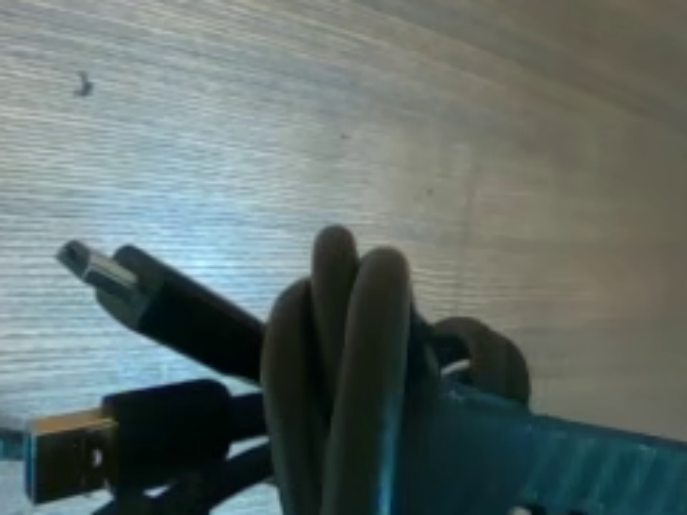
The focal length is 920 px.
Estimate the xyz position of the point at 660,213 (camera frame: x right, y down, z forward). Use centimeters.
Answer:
(21.8, -3.0, 63.0)

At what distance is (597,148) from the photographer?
1.838 feet

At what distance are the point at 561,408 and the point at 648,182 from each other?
0.170m

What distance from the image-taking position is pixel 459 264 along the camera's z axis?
46.9 centimetres

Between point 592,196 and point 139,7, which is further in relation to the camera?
point 592,196

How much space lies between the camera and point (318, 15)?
0.383m

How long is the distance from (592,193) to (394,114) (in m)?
0.190

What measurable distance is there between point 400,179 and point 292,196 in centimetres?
6.9

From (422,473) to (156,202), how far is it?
0.248 meters

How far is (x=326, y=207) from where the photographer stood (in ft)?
1.296

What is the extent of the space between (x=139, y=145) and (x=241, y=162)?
0.047 meters

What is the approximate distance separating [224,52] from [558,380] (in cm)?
30.7

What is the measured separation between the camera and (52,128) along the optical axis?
0.985 ft

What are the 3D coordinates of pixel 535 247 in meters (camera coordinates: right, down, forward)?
(0.109, -0.005, 0.519)

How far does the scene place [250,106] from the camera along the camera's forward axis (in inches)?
14.18

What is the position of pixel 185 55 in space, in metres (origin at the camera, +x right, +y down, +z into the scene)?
(-0.058, -0.074, 0.336)

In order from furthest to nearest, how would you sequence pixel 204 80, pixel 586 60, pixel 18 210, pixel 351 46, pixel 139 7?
pixel 586 60 > pixel 351 46 > pixel 204 80 > pixel 139 7 > pixel 18 210

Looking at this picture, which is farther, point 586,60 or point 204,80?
point 586,60

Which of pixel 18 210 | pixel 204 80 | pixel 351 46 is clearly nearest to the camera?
pixel 18 210

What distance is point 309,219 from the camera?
0.389 meters

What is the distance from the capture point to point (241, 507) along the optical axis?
37.4cm

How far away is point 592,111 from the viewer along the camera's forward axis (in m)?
0.551
